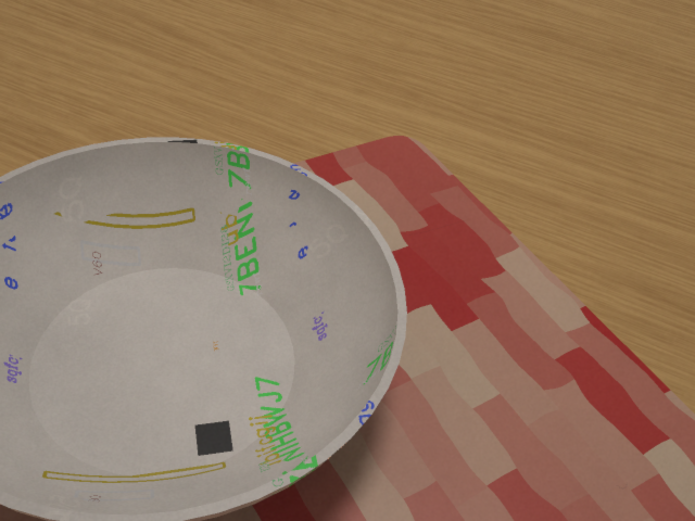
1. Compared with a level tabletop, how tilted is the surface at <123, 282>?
0°
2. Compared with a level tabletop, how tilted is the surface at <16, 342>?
40°
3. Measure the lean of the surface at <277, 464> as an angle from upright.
43°
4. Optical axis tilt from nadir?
45°
